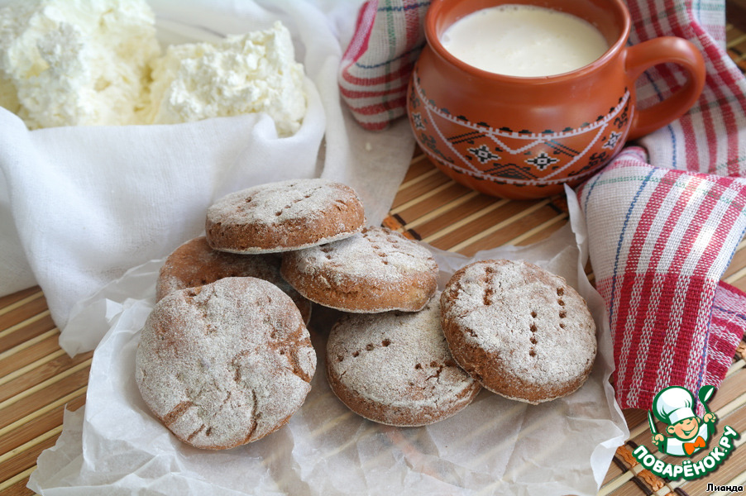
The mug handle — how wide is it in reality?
About 0.038 metres

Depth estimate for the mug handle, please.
About 0.509 metres

